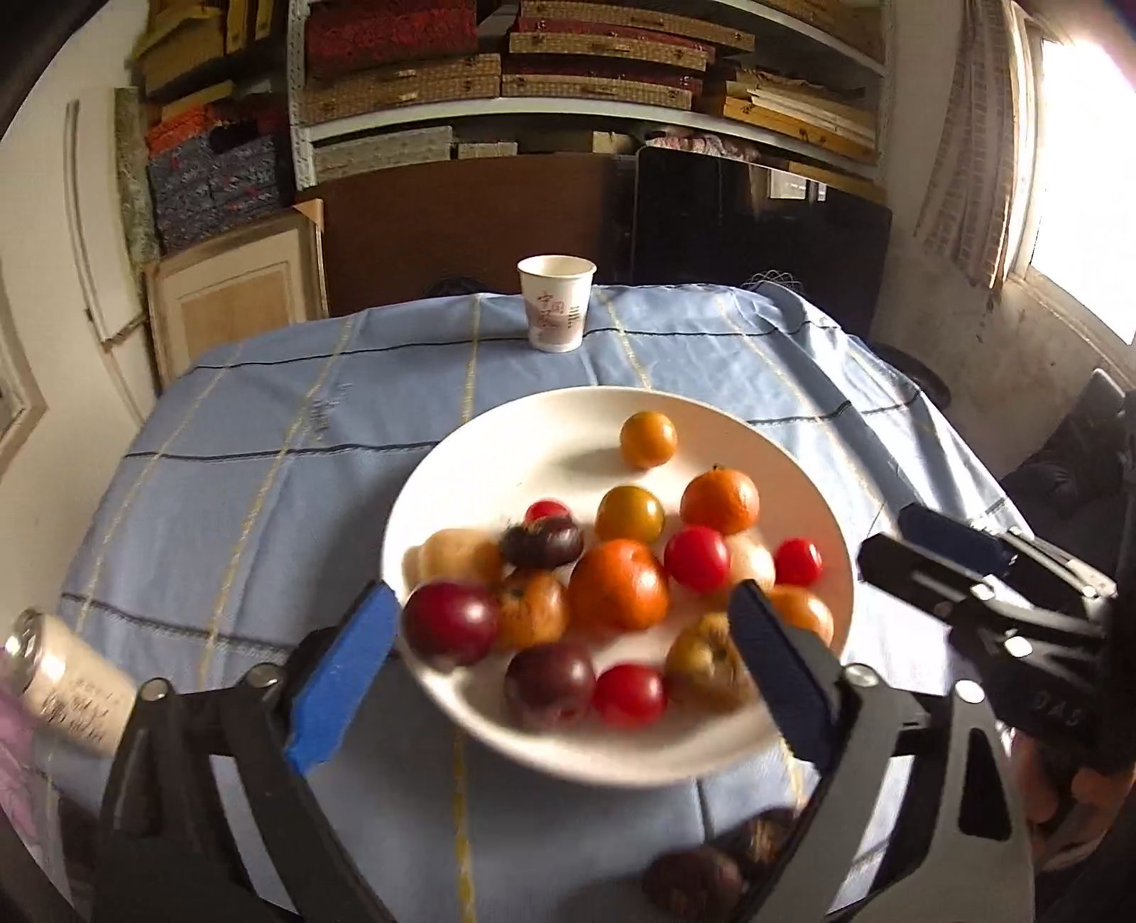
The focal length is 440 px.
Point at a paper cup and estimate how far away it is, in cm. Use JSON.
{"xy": [554, 283], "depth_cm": 36.4}
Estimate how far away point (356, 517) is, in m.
0.259
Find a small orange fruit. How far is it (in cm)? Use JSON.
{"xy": [719, 498], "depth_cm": 22.1}
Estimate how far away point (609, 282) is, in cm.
117.5
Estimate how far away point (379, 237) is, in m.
0.987
